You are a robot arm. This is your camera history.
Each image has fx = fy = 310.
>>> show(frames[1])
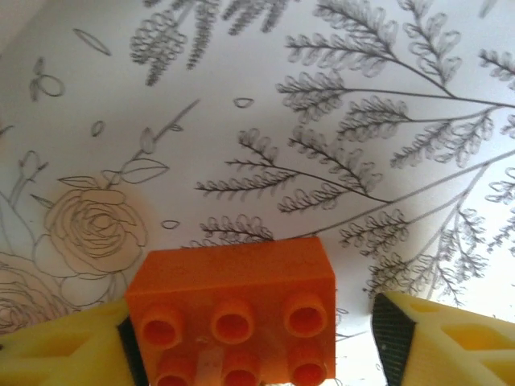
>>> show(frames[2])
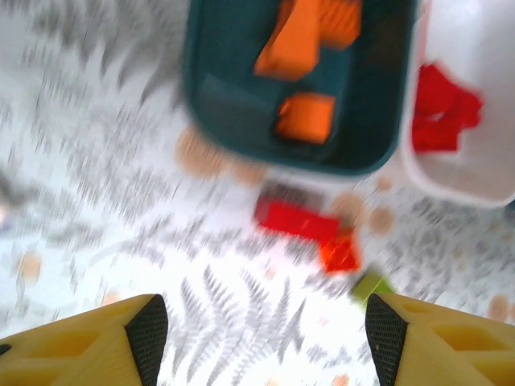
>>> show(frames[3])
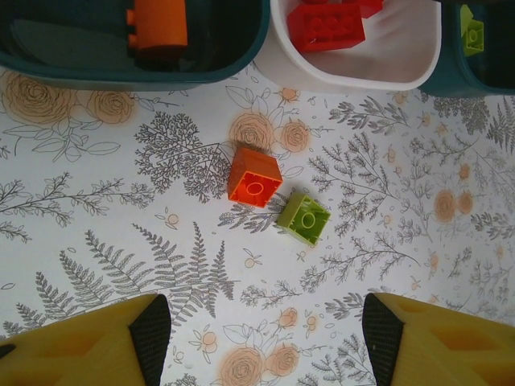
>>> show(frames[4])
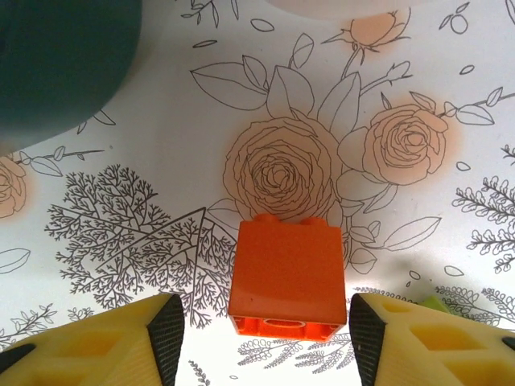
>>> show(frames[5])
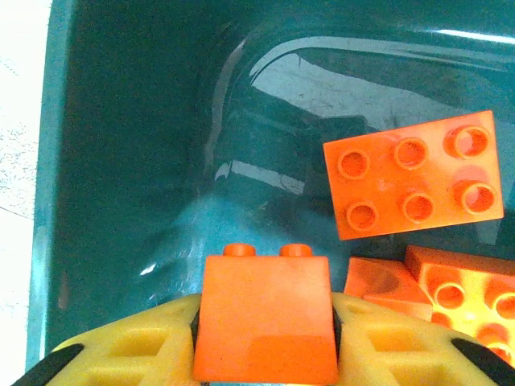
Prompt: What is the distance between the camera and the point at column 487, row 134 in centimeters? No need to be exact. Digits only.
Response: 9

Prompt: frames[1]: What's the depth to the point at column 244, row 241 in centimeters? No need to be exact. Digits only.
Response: 9

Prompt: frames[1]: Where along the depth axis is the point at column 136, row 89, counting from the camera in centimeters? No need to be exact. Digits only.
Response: 7

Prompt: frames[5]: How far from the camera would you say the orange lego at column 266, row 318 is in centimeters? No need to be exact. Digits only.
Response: 7

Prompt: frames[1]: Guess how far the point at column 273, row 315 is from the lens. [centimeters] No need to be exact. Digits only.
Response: 7

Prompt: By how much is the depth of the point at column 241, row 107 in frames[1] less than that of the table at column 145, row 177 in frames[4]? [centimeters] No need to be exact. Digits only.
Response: 3

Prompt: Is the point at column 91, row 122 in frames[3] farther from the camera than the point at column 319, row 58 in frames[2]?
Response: No.

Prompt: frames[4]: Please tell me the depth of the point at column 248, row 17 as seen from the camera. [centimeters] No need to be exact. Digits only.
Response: 10

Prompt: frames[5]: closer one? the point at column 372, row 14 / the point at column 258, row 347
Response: point at column 258, row 347

